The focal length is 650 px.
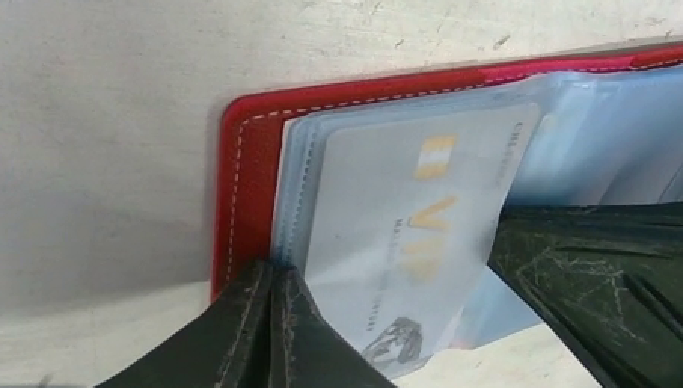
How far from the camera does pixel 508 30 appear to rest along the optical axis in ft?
0.463

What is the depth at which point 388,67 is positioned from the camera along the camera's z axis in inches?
5.18

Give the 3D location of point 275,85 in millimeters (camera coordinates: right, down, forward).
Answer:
(-12, -20, 121)

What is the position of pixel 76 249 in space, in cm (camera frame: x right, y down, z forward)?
(-5.2, 1.1, 12.4)

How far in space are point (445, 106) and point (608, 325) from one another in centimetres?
7.3

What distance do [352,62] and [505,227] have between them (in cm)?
6.8

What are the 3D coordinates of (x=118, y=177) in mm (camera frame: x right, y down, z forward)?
(-41, -3, 117)

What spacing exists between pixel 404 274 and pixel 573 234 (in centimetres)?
4.2

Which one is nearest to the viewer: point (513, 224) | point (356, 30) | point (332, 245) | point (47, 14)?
point (47, 14)

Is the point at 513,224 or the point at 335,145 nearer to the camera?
the point at 335,145

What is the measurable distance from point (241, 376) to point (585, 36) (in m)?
0.115

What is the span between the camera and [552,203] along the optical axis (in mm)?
180

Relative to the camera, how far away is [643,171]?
191 millimetres

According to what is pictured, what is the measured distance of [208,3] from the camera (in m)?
0.104

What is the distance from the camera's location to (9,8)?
9.0cm

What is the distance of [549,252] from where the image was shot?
16.7 centimetres

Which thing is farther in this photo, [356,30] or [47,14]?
[356,30]

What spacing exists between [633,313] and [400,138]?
77 mm

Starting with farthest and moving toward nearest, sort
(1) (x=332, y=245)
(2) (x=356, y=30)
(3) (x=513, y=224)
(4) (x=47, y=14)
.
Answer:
1. (3) (x=513, y=224)
2. (1) (x=332, y=245)
3. (2) (x=356, y=30)
4. (4) (x=47, y=14)

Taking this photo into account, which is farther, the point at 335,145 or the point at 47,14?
the point at 335,145

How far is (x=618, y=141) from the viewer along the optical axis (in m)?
0.176

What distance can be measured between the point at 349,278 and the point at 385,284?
1.3 centimetres

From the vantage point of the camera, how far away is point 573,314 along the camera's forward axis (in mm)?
171
